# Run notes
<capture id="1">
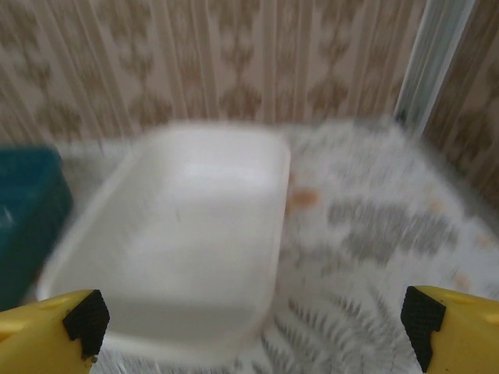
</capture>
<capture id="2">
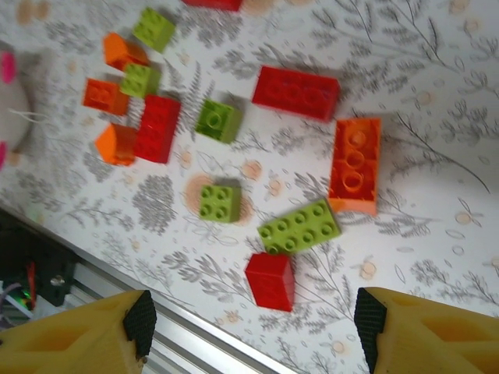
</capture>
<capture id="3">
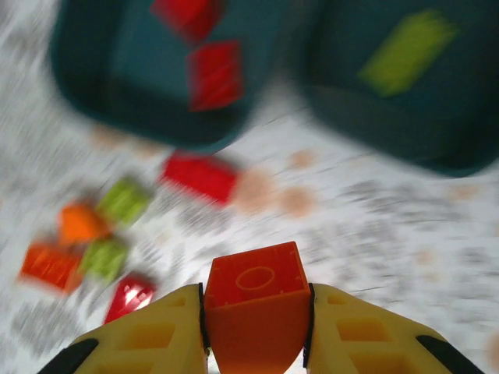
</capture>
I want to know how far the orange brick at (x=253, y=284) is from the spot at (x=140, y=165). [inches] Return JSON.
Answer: {"value_in": 9.0}
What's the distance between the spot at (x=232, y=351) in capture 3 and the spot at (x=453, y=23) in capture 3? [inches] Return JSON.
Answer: {"value_in": 12.1}
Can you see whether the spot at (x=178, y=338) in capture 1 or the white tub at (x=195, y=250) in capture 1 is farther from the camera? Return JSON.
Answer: {"value": "white tub at (x=195, y=250) in capture 1"}
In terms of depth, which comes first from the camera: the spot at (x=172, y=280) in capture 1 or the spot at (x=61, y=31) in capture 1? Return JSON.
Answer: {"value": "spot at (x=172, y=280) in capture 1"}
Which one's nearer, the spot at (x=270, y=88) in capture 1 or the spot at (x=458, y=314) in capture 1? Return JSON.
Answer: {"value": "spot at (x=458, y=314) in capture 1"}
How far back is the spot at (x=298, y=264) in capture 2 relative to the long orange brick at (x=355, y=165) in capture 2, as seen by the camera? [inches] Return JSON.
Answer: {"value_in": 1.6}
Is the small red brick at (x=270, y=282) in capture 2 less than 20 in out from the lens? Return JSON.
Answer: {"value": true}
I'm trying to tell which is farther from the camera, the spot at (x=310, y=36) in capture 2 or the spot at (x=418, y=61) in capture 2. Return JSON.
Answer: {"value": "spot at (x=310, y=36) in capture 2"}
